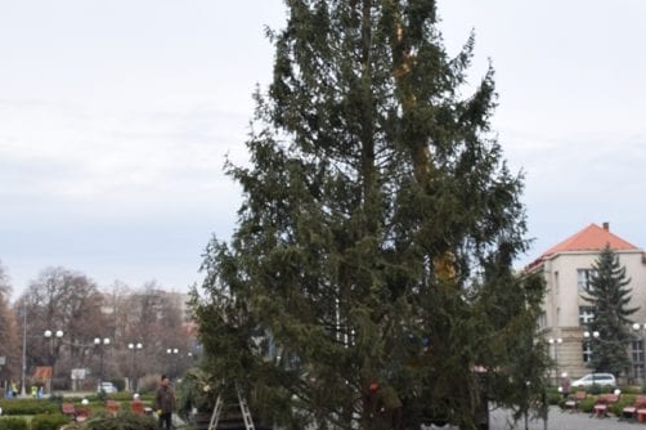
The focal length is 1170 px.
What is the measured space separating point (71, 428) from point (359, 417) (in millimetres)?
10492

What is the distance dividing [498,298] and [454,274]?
116 cm

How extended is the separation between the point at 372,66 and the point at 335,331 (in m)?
5.76

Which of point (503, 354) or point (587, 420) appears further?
point (587, 420)

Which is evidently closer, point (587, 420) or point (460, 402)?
point (460, 402)

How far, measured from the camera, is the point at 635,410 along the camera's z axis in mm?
35011

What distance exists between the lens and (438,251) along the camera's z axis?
79.4ft

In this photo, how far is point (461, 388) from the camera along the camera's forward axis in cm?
2409

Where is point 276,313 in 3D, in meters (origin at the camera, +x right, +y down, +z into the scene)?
(-0.90, 1.89, 23.06)

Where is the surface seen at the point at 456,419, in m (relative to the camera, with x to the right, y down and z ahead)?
(2.79, 4.24, 24.87)

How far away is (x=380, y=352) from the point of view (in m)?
22.8

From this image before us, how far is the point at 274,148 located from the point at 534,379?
7207mm

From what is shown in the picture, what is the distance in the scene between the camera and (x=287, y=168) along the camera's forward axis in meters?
24.0

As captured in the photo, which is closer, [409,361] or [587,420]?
[409,361]

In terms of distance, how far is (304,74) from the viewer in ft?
81.6

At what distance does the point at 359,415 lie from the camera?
2459 centimetres

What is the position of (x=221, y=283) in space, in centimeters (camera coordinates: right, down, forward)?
(-203, 138, 2403)

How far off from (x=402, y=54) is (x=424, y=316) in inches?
228

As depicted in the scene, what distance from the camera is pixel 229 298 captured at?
79.0 ft

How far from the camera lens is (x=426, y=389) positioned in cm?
2402

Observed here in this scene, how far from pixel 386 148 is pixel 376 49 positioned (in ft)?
7.21
